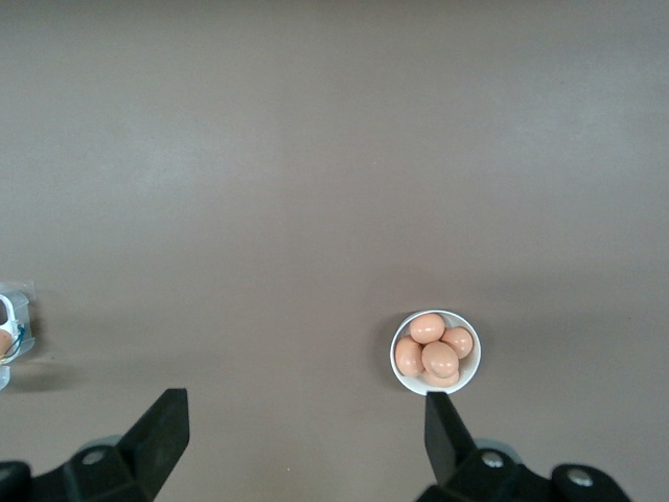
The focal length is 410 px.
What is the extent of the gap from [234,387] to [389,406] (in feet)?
0.745

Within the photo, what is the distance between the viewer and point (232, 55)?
1.736ft

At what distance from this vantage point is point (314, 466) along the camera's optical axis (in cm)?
60.2

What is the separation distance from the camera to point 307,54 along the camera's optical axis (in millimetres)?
526

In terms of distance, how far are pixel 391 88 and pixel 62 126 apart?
1.473 ft

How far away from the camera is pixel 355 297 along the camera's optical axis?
0.567m

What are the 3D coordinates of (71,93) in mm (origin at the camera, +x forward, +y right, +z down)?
(541, -359, -215)

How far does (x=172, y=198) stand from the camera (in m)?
0.556

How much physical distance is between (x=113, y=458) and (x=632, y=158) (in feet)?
2.119

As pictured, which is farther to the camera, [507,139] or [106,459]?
[507,139]

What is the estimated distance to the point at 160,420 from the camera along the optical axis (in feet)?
0.413

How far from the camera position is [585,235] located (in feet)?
1.794

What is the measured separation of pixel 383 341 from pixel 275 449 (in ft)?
0.757

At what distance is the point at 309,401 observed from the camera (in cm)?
58.9

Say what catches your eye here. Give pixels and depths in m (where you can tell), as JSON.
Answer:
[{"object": "bowl", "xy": [422, 385]}, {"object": "box", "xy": [15, 341], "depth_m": 0.556}]

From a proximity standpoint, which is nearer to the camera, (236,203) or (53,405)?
(236,203)

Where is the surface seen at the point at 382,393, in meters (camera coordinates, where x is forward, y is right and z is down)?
(0.584, 0.065, 0.204)
